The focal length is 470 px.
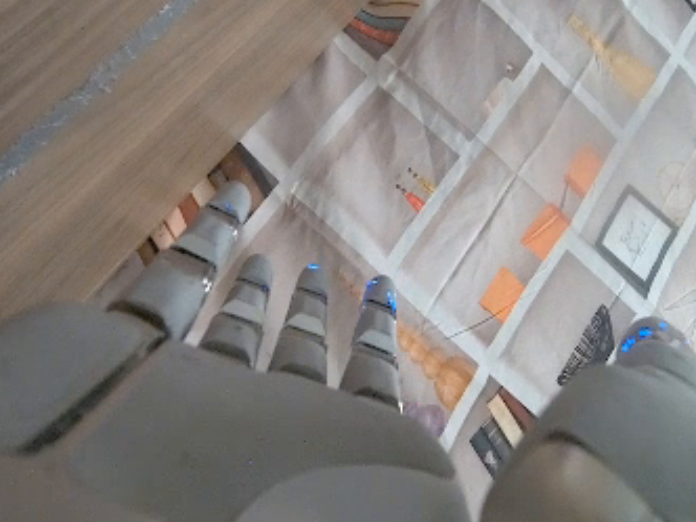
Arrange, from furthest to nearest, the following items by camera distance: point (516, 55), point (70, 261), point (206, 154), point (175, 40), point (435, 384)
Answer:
1. point (516, 55)
2. point (435, 384)
3. point (206, 154)
4. point (70, 261)
5. point (175, 40)

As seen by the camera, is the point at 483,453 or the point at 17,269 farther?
the point at 483,453

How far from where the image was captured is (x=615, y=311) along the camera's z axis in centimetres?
58.4

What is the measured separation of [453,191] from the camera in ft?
1.88

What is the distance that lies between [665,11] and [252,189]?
633 mm

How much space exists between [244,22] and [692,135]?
0.63 metres

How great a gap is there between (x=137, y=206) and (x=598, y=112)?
572mm

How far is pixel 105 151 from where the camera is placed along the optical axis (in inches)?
12.42

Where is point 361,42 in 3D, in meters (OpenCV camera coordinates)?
(0.019, -0.252, 0.586)

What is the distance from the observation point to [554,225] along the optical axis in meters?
0.58

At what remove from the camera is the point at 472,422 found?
53.6cm

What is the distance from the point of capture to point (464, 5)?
591mm

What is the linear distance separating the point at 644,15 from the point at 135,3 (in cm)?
69.6

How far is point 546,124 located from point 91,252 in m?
0.53

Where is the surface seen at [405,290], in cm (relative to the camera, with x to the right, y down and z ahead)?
(6.8, 3.2, 54.3)

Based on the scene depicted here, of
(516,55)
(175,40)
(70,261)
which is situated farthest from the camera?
(516,55)

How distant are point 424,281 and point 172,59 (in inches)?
13.69

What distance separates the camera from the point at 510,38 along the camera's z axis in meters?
0.60

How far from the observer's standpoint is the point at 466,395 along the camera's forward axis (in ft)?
1.77

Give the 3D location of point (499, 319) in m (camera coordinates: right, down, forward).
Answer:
(0.185, 0.066, 0.560)

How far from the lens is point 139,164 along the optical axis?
367mm

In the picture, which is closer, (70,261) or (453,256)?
(70,261)

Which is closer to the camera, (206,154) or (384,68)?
(206,154)
